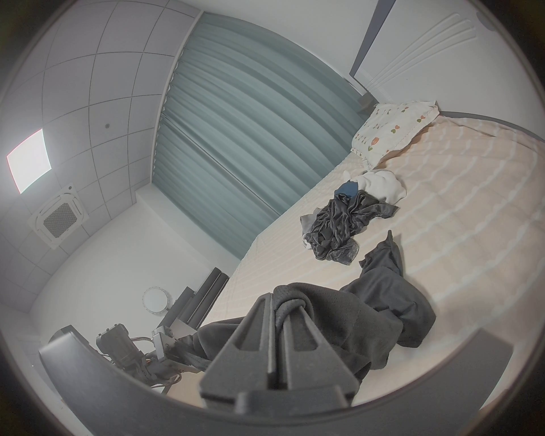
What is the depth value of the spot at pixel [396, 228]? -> It's roughly 31.6cm from the lens.
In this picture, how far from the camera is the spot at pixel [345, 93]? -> I'd estimate 105.5cm.
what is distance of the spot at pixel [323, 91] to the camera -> Around 111.3cm.
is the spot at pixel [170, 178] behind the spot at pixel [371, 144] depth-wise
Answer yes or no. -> Yes.
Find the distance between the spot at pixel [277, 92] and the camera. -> 124.3cm, roughly.
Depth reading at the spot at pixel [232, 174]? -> 199.3cm or so.
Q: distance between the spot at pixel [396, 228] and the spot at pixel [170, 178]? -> It comes to 330.6cm.
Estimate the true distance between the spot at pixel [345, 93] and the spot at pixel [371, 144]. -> Close to 100.6cm.
